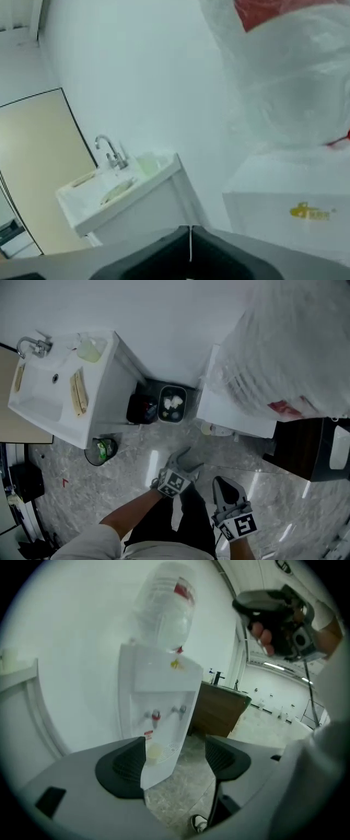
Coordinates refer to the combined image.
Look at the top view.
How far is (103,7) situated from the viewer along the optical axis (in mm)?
739

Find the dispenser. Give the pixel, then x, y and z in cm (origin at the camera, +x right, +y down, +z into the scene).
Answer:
(318, 206), at (18.2, 8.4, 15.8)

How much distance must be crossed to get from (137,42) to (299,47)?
2.232 ft

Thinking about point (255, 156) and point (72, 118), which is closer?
point (255, 156)

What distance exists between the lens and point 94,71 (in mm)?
1005

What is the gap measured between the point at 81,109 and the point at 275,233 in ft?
5.333

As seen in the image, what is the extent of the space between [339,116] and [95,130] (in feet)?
4.867

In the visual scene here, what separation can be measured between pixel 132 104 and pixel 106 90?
28.0 cm

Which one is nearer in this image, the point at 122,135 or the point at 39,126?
the point at 122,135

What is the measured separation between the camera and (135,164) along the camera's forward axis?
3.378 feet

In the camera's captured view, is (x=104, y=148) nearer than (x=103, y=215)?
No

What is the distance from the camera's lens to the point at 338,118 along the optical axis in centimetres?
16.0

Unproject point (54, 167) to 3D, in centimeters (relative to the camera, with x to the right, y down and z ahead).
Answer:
(-119.4, 26.5, 143.8)

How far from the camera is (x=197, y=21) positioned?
461mm

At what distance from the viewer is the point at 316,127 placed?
18.7 centimetres

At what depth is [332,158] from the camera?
0.182 metres

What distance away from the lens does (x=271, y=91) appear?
201 mm

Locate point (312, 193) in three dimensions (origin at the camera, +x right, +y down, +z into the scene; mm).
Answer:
(172, 67, 162)
